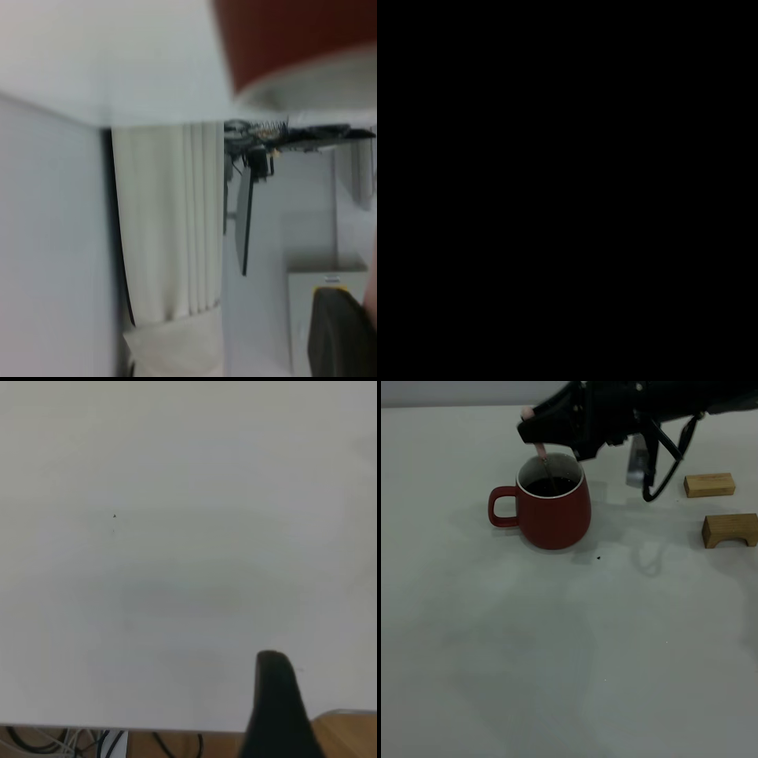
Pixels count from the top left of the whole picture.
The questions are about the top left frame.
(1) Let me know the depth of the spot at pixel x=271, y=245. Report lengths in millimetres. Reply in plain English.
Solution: Looks like 3493 millimeters.
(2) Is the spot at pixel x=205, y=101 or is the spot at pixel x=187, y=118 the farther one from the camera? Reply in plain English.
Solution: I think the spot at pixel x=187, y=118.
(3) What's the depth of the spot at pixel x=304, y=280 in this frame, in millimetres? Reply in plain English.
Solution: Around 3427 millimeters.
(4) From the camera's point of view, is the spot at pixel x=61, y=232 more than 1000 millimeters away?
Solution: no
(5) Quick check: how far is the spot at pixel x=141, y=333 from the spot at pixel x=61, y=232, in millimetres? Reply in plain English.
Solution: approx 297 millimeters
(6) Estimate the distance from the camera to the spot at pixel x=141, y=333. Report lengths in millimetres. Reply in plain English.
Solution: Somewhere near 807 millimeters.
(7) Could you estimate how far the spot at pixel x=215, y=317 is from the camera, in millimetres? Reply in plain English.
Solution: Estimated at 854 millimeters.
